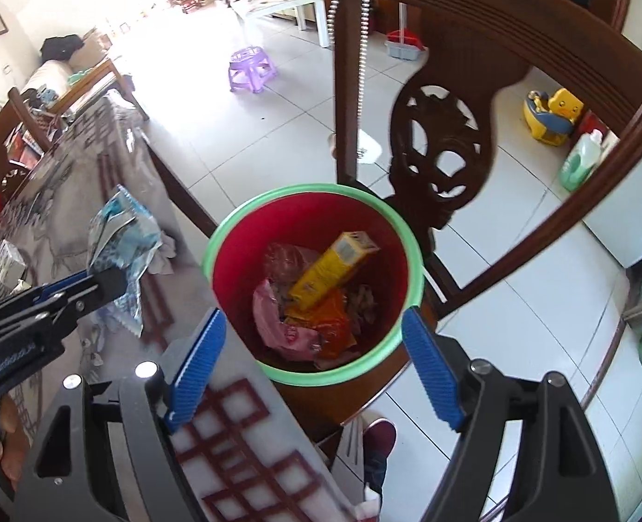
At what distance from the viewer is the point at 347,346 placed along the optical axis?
1.373ft

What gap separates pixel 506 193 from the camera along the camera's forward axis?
1033 millimetres

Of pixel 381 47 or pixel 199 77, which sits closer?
pixel 381 47

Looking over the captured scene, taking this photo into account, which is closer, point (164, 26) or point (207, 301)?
point (207, 301)

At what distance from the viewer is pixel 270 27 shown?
76.01 inches

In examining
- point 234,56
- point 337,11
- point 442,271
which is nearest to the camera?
point 337,11

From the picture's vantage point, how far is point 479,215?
101.6 cm

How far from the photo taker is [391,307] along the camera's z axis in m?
0.37

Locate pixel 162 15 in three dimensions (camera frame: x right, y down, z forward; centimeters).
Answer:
(-284.7, -432.7, 304.0)

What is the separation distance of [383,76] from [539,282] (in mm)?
1385

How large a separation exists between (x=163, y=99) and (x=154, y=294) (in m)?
2.12

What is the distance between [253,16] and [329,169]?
3.937ft

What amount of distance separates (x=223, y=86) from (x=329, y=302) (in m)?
1.81

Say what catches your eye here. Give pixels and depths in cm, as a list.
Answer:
- yellow iced-tea carton (333, 270): 37.5 cm
- carved wooden chair (447, 131): 29.4 cm

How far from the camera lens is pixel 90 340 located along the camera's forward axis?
0.22 meters

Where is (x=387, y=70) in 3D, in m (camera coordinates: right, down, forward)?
(0.422, -1.160, 1.434)

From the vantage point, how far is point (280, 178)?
1191mm

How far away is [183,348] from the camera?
0.09 m
